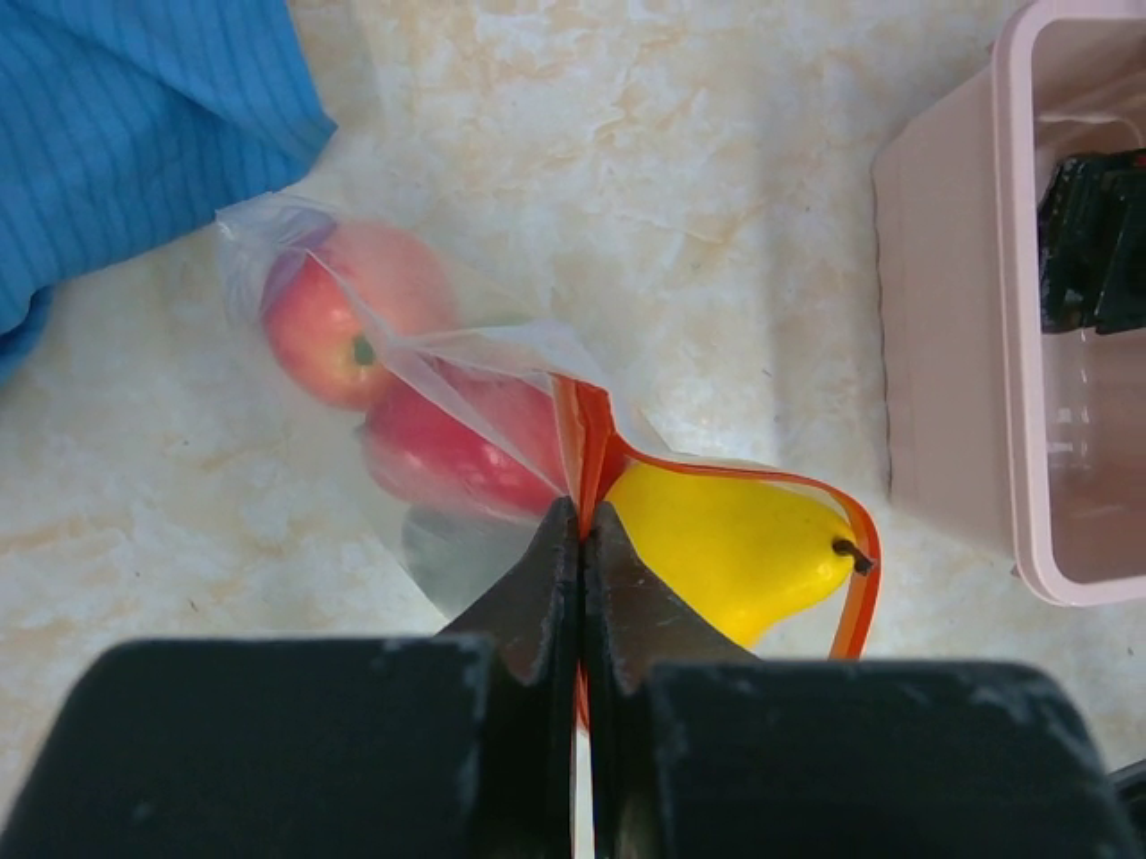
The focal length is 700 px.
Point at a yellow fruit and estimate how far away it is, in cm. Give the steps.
Pixel: (742, 546)
Endpoints: (670, 471), (810, 603)
Size in the image = sqrt((810 - 670)**2 + (603 - 471)**2) = 192 px
Actual size ~ 6.0 cm
Distance from the camera = focal length * actual size / size in the image = 700 * 6.0 / 192 = 21.9 cm
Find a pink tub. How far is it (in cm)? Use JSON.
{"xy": [1016, 419], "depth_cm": 33.0}
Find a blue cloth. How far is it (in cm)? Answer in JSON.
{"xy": [153, 115], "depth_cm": 32.3}
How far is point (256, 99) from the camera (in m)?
0.32
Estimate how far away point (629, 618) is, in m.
0.09
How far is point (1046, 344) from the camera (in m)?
0.49
